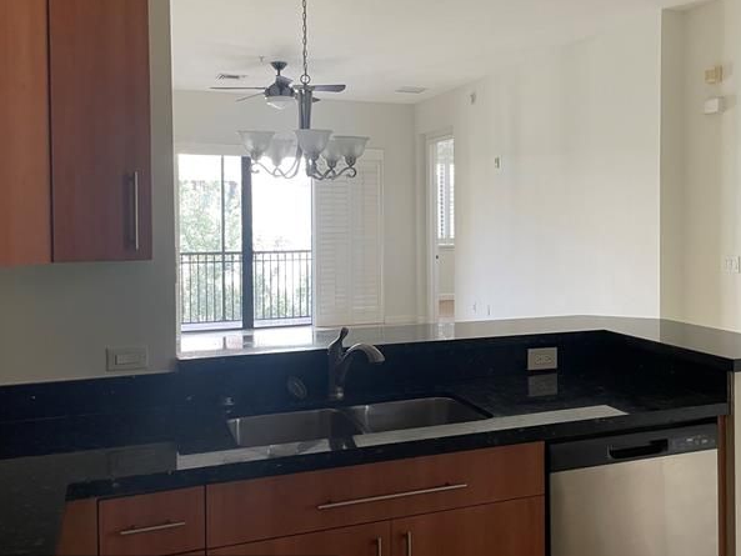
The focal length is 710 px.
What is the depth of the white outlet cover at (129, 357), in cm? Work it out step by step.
Edge pixels: (105, 360), (148, 357)
Actual size ≈ 12.5 cm
Size in the image = sqrt((148 - 105)^2 + (360 - 357)^2) = 43 px
Depth = focal length * actual size / size in the image = 710 * 12.5 / 43 = 206.4 cm
